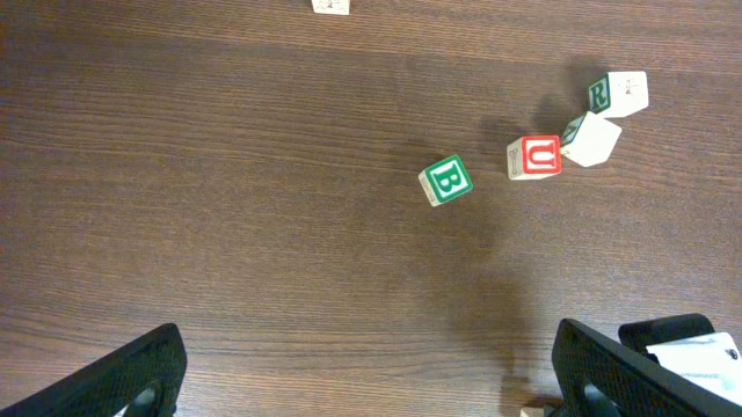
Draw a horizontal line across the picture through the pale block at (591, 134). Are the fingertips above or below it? below
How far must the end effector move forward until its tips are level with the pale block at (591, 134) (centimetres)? 22.2
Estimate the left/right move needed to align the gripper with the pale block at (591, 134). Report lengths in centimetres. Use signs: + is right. 17.5
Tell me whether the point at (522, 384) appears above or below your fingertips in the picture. below
